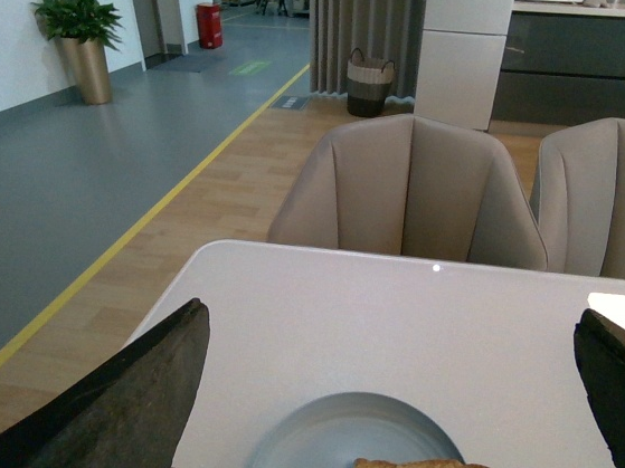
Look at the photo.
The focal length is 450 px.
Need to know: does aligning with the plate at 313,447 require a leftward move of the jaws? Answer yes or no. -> yes
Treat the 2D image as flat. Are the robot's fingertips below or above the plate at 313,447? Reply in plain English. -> In the 2D image, the robot's fingertips are above the plate at 313,447.
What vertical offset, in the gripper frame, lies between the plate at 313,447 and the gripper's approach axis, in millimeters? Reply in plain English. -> Moving 347 mm down aligns it.
